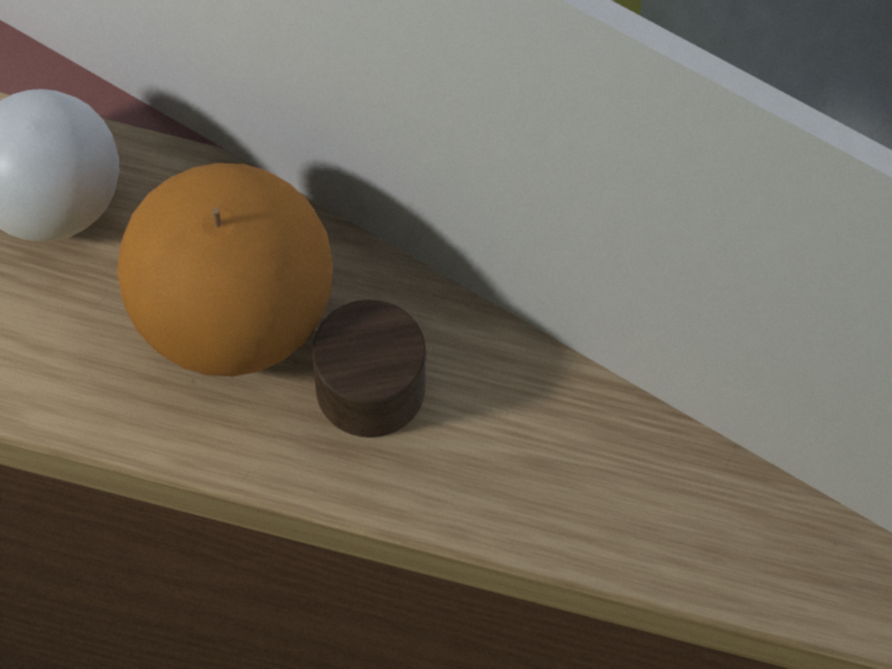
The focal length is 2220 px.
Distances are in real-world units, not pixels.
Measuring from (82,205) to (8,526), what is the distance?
93.8cm

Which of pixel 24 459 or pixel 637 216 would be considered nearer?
pixel 637 216

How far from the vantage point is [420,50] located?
71.1 cm

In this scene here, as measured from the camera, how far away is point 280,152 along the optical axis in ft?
2.756

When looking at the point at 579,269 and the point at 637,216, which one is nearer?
the point at 637,216

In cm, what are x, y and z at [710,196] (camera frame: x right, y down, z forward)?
(8.1, -4.2, 68.1)

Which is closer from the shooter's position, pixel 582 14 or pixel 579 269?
pixel 582 14

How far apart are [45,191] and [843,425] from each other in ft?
0.972

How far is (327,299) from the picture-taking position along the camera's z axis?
0.805m

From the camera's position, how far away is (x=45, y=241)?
82.9cm

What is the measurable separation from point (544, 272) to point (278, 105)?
0.114 m

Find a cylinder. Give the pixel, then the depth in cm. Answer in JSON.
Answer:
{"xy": [369, 368], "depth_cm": 79.2}

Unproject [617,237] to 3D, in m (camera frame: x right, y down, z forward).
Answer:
(0.057, -0.032, 0.739)

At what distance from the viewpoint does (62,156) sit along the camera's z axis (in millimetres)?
805

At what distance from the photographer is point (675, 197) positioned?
69.4 cm

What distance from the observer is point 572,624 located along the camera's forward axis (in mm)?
1683

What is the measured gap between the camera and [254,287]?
77.1 centimetres

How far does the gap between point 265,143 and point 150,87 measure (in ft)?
0.181
